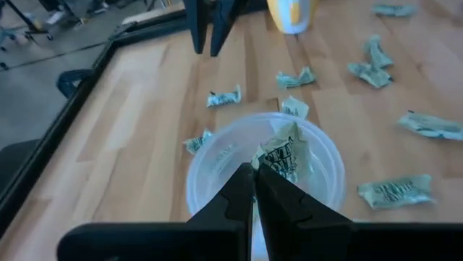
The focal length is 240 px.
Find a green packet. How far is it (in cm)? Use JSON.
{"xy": [389, 194], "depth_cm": 20.2}
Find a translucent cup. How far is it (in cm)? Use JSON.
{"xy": [236, 140], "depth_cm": 19.7}
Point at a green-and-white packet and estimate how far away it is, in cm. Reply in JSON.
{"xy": [428, 125], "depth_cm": 23.1}
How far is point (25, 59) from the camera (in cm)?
311.9
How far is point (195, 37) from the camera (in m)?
0.24
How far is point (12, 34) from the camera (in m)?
3.44
